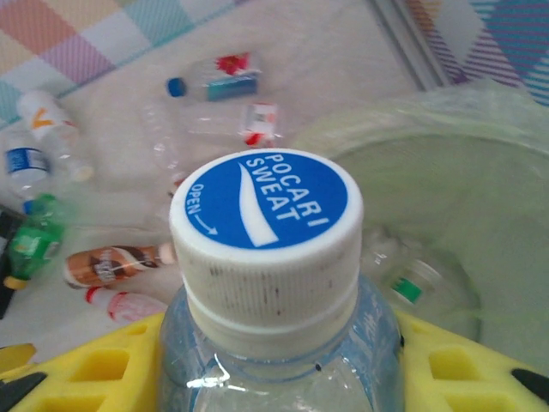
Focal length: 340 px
Q1. I'd like to know which is nearer the camera: the green-capped bottle at x=409, y=287 or the point at x=476, y=181.
A1. point at x=476, y=181

Q2. I'd like to know which is nearer the camera: the point at x=48, y=47 or the point at x=146, y=384.
A2. point at x=146, y=384

Q3. I'd like to know which is nearer the camera: the point at x=372, y=348 or the point at x=37, y=224.
A3. point at x=372, y=348

